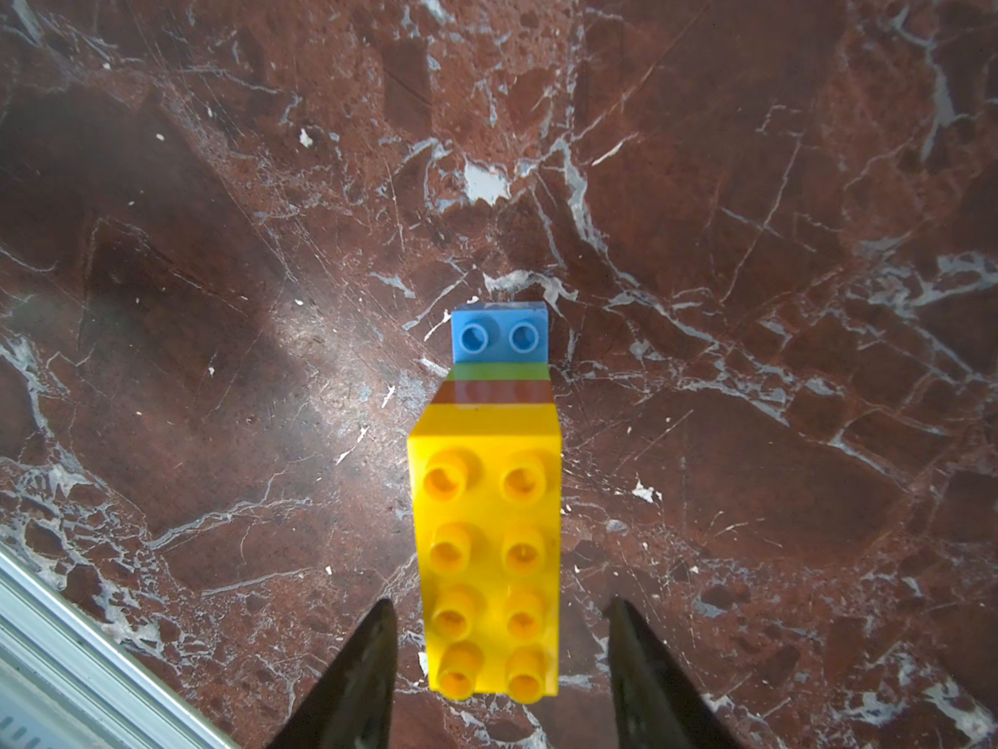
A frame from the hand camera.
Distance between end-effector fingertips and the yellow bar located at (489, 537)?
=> 20 millimeters
